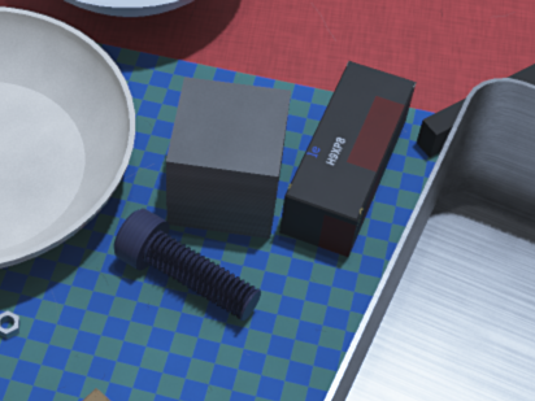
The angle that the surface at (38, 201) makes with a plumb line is 90 degrees.
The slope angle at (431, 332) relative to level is 0 degrees.
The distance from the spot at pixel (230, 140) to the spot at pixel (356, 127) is 6.4 cm.
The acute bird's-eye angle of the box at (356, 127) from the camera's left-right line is 69 degrees.
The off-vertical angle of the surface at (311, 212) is 1 degree.
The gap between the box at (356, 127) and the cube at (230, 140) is 0.4 cm.
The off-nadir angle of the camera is 35 degrees.
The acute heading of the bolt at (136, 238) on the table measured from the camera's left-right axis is 33 degrees.
